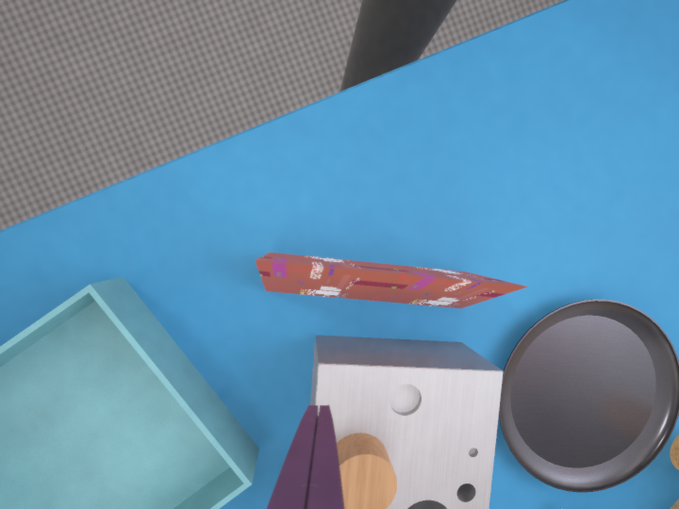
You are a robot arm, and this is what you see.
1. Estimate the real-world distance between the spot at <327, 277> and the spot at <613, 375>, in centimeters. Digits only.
24.5
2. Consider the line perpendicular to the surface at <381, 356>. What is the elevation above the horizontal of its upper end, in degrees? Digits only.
0
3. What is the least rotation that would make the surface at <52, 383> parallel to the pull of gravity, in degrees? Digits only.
90
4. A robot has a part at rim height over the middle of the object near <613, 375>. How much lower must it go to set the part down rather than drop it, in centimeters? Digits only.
0.8
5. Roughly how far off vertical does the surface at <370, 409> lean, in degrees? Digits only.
90
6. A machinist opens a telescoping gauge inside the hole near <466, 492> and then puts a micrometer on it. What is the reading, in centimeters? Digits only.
1.2
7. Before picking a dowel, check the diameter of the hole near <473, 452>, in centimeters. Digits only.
0.6
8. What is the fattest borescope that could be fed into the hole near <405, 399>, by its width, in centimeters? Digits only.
1.9
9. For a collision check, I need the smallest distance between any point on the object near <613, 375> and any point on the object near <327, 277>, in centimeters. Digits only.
4.6
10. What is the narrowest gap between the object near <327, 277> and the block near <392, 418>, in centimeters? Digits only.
2.5
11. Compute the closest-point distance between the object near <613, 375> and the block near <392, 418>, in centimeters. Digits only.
2.7
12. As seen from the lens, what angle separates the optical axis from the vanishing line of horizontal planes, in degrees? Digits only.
84
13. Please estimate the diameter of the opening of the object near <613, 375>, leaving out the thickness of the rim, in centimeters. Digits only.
14.5
